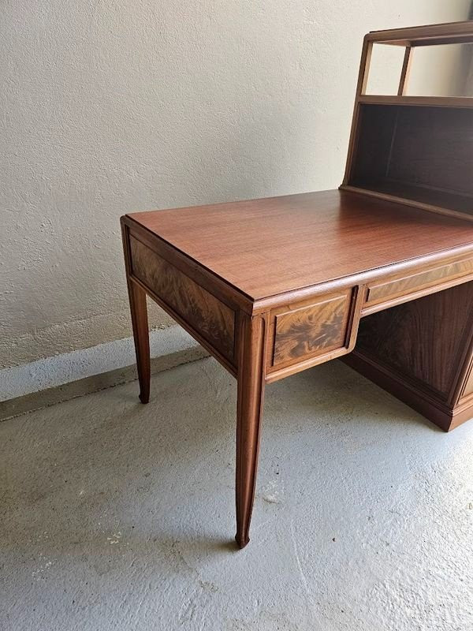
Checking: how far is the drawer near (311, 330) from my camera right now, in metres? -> Its depth is about 1.788 m.
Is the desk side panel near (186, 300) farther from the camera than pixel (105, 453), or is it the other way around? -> Farther: pixel (105, 453)
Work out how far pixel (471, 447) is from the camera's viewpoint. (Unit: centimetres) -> Estimated at 252.1 cm.
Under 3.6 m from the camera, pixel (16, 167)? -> yes
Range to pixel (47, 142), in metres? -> Roughly 2.348 m.
